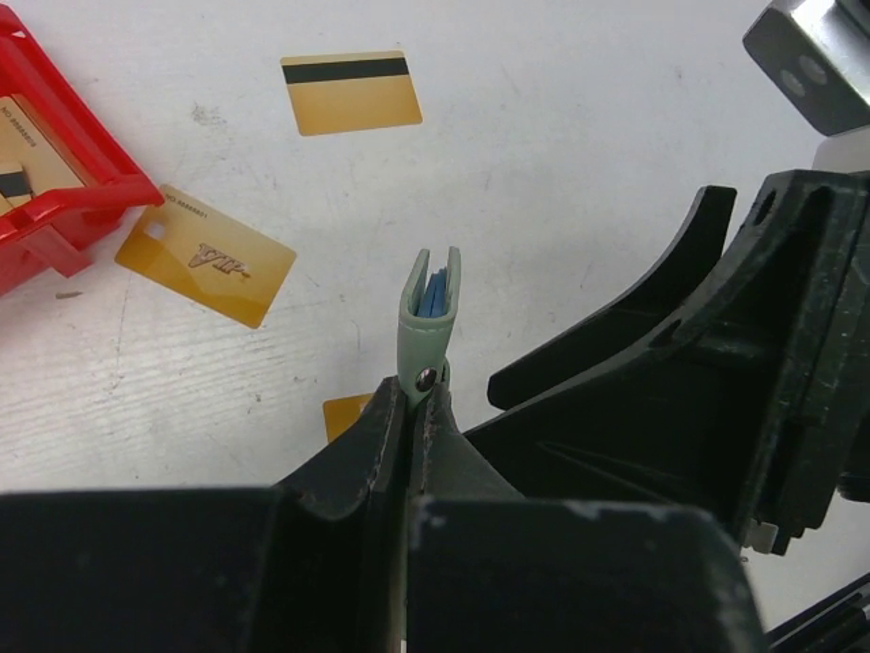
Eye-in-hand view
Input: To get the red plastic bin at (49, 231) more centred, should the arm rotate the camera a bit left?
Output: yes
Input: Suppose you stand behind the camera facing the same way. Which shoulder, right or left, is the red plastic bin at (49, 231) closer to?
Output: left
